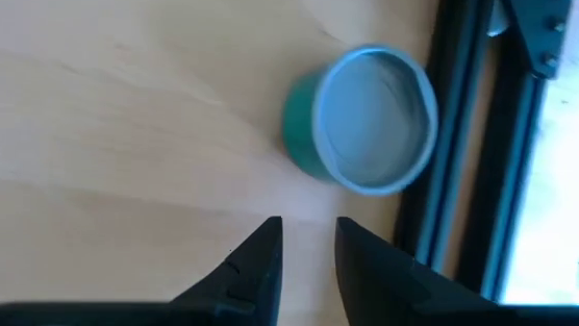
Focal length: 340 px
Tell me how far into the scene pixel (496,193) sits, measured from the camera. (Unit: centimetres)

approximately 20.1 cm

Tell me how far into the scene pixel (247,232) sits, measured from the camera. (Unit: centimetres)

approximately 16.3 cm

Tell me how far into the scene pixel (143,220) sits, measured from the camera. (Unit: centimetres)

approximately 14.6 cm

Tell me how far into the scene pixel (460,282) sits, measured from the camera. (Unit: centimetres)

approximately 20.6 cm

